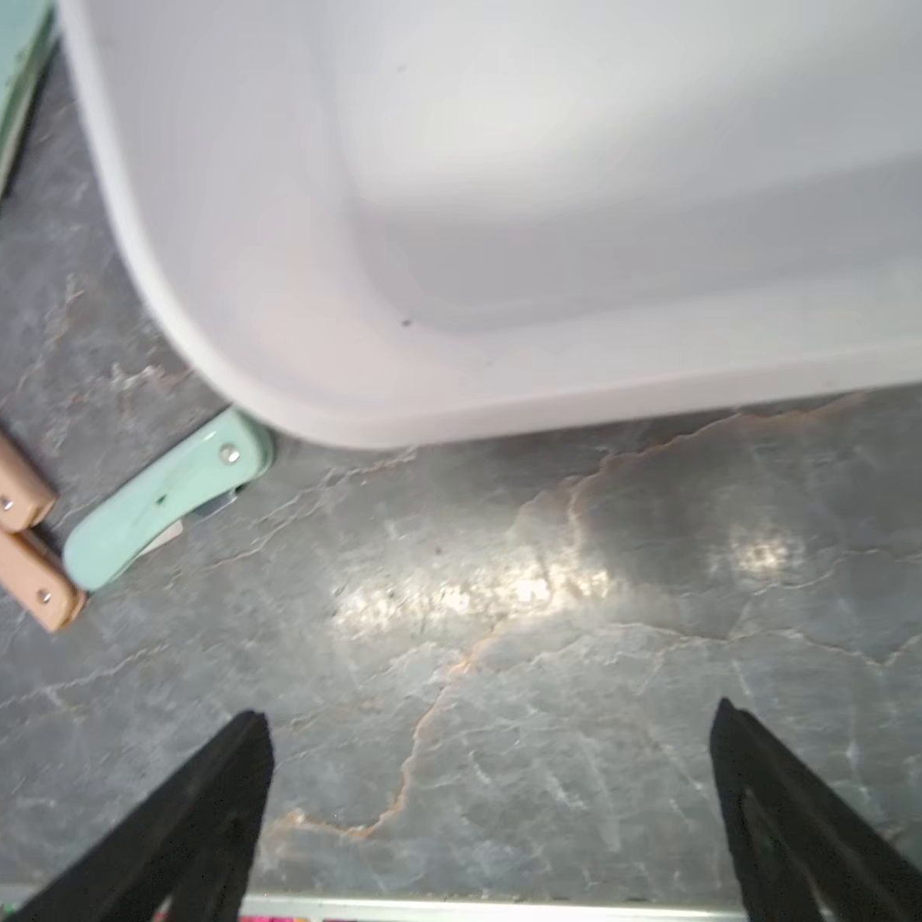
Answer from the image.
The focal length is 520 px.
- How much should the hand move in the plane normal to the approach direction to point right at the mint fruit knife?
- 9.7 centimeters to the left; 0.5 centimeters up.
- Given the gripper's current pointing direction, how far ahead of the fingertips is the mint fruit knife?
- ~8.5 centimeters.
